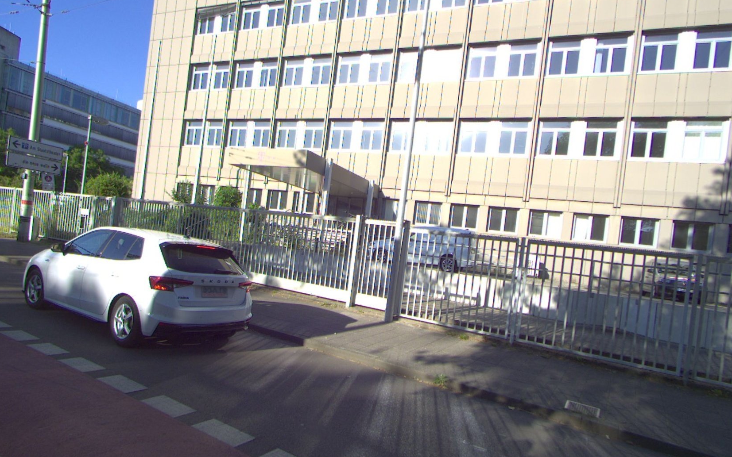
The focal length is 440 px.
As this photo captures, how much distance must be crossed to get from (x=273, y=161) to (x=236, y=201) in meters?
11.0

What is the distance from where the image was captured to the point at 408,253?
9158mm

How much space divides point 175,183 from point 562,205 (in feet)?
98.8

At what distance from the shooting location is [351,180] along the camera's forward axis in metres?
25.8

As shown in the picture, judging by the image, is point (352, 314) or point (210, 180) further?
point (210, 180)

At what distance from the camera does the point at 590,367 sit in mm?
7064

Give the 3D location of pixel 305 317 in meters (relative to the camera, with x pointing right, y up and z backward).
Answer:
(-1.21, -1.70, -8.59)

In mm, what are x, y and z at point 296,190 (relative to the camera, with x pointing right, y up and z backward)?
(-5176, 2695, -32522)

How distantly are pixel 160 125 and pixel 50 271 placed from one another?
3608 centimetres

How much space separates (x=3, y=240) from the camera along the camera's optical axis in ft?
53.5

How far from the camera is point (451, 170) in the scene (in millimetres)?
28188

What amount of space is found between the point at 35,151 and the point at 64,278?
13.2 metres

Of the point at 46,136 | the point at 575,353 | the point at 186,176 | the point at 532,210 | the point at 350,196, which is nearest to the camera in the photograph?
the point at 575,353

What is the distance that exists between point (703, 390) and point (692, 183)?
2141 cm

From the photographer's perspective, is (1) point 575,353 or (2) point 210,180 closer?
(1) point 575,353

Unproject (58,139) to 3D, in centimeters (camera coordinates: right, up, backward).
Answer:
(-4972, 1392, -6974)

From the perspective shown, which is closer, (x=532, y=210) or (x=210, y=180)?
(x=532, y=210)

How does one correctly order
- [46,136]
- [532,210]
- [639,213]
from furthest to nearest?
[46,136], [532,210], [639,213]

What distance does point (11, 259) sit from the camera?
11.7 meters

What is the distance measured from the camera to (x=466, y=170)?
28.0 metres

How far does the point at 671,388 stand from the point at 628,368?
2.12 feet

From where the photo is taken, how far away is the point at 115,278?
17.7ft

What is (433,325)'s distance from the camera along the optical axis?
871 cm
